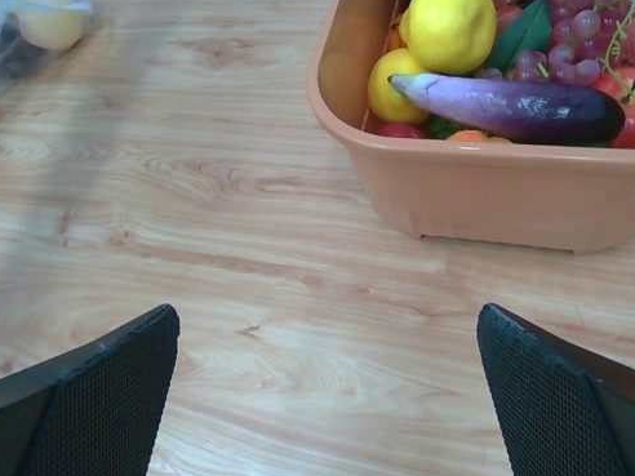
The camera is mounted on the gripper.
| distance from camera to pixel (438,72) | 15.8in. |
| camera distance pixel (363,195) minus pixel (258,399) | 2.8in. |
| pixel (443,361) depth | 15.8in. |
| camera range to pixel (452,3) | 14.4in. |
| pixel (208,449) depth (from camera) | 16.4in. |
